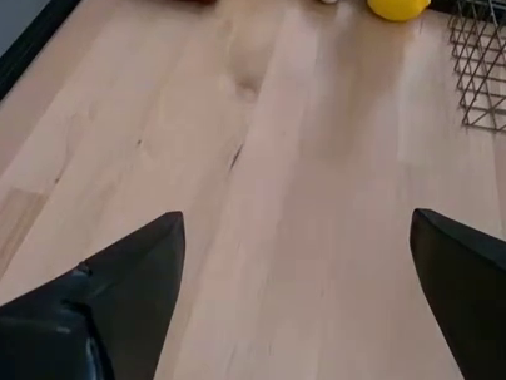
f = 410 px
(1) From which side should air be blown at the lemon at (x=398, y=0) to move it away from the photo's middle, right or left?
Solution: left
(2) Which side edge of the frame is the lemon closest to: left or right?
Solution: right
